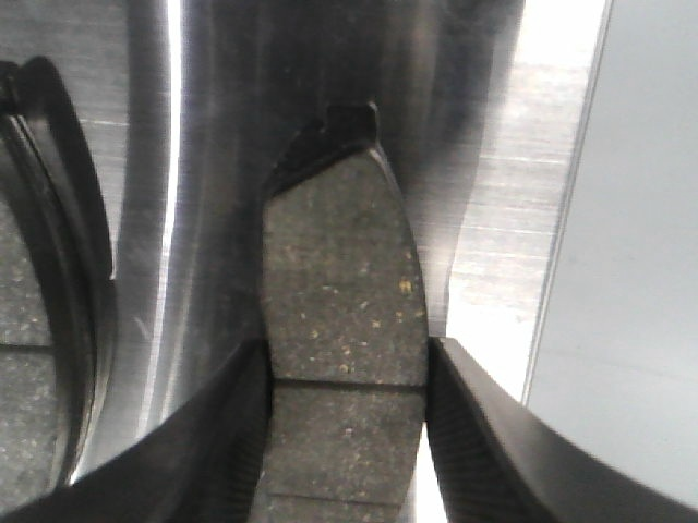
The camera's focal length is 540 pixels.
[request] What distance separates pixel (136, 214) from the camera (inches)? Round it.
[reply] 5
[request] What distance separates pixel (313, 144) from the camera (inches)? Round it.
[reply] 4
[request] What distance separates pixel (315, 235) from the camera (inches)? Round it.
[reply] 4
